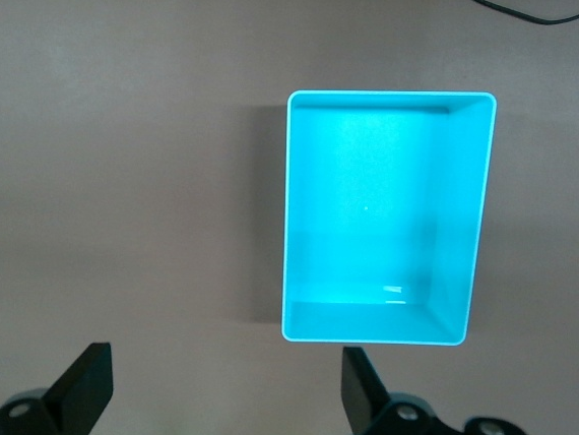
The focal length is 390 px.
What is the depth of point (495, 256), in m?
0.59
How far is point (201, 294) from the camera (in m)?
0.62
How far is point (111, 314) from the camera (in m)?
0.64
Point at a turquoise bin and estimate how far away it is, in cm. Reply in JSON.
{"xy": [388, 168], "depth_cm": 56.6}
